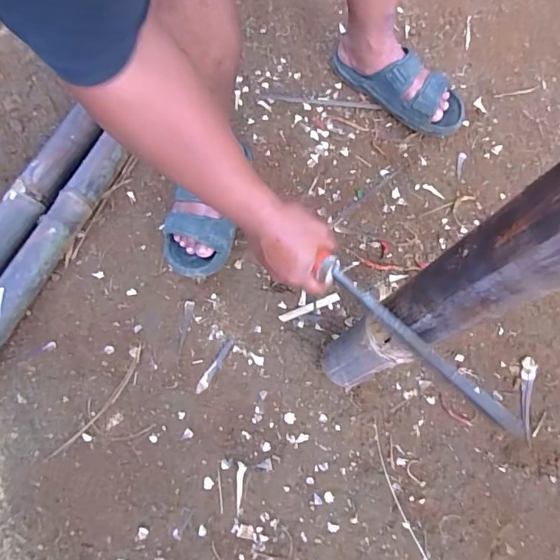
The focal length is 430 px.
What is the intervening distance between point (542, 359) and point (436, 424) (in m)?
0.21

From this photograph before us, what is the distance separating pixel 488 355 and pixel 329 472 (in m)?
0.32

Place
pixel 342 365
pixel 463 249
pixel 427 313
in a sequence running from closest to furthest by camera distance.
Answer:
pixel 463 249 → pixel 427 313 → pixel 342 365

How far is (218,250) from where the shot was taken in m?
0.71

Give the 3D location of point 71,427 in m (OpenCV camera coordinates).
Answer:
(-0.323, 0.229, 0.684)

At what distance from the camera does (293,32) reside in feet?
2.95

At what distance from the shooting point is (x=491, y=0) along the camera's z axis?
0.93m

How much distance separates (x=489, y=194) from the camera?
0.81 m

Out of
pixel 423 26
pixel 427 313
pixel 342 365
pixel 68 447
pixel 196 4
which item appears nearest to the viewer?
pixel 427 313

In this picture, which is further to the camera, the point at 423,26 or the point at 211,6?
the point at 423,26

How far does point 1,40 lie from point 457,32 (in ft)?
3.05

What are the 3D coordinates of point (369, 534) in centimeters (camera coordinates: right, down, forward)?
(12.9, 36.9, 62.7)

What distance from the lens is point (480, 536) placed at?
2.077 feet

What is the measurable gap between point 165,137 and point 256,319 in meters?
0.40

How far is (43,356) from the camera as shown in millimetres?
720

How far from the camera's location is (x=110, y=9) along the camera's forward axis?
27.2cm

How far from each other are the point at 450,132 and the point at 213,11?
0.51m

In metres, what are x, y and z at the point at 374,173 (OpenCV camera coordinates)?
(0.182, -0.204, 0.822)

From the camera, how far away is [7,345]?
2.365ft

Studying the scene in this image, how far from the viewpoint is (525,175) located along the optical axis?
0.81m

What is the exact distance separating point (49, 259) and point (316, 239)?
47.5cm

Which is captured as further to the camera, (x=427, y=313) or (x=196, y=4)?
(x=196, y=4)
